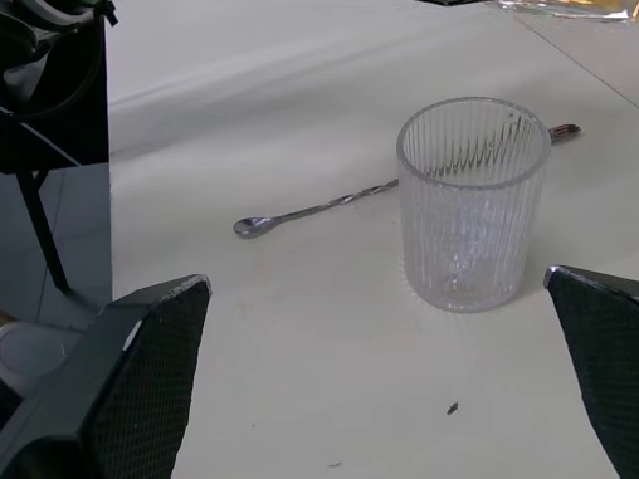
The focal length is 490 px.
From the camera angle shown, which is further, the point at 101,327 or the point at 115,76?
the point at 115,76

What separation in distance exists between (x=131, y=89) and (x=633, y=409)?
49.5cm

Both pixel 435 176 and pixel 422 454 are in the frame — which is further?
pixel 435 176

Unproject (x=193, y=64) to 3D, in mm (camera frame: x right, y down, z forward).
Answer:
(-126, -174, 495)

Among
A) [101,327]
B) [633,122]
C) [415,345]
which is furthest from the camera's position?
[633,122]

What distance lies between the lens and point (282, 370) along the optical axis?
0.861 feet

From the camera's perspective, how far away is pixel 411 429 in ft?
0.761

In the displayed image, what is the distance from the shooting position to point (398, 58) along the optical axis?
0.448m

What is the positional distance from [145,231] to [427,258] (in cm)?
20.2

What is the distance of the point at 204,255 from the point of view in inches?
12.81

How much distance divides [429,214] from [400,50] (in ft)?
0.917

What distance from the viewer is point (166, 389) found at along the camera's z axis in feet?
0.255

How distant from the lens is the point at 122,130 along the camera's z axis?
0.435m

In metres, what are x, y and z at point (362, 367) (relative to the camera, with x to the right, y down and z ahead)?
(0.023, 0.068, 0.258)

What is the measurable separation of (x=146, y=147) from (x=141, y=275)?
0.139 metres

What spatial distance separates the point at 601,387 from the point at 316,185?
28.5cm

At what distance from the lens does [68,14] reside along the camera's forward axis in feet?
1.074

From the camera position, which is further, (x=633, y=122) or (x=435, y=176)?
(x=633, y=122)

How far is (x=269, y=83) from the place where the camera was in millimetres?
453

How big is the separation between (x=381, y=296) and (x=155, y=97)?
309mm

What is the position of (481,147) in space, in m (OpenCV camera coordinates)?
(0.085, -0.048, 0.256)

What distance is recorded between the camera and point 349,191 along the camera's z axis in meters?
0.346

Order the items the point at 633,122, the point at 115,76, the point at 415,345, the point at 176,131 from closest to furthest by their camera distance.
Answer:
the point at 415,345 → the point at 633,122 → the point at 176,131 → the point at 115,76
